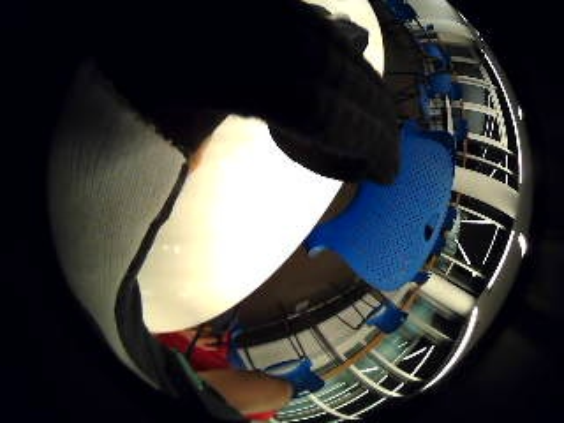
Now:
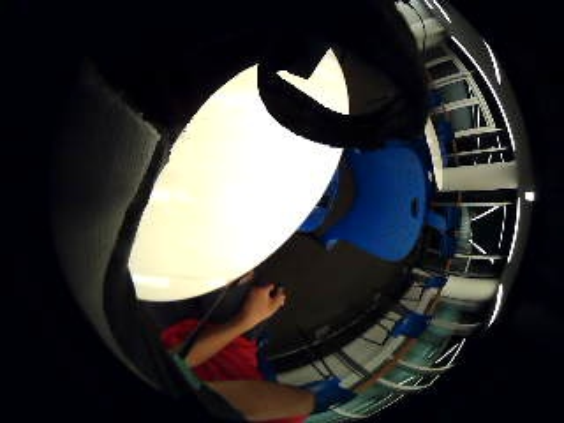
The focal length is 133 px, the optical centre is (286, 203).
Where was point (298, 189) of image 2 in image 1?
[234, 240]
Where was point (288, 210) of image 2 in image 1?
[212, 284]
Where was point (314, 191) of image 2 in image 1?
[285, 235]
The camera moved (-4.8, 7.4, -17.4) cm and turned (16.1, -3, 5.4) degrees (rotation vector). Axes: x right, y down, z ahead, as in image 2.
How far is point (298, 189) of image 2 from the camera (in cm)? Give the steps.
Same point in image 1: (234, 240)
Lens distortion: small
Corrected for the turn = (234, 240) rotated by (-16.1, 3, -5.4) degrees = (241, 289)
Shift in y = 289 - 189 = 100 px
Pixels from centre = 289 - 203 = 86 px
Depth = (focal length * move down - pixels from centre * move ahead) / shift = (133 * 7.4 - 86 * (-17.4)) / 100 = (984.2 - (-1496.4)) / 100 = 2480.6 / 100 = 24.8 cm
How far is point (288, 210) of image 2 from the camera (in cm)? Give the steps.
Same point in image 1: (212, 284)
Lens distortion: too large to triangulate
Depth: about 23.8 cm
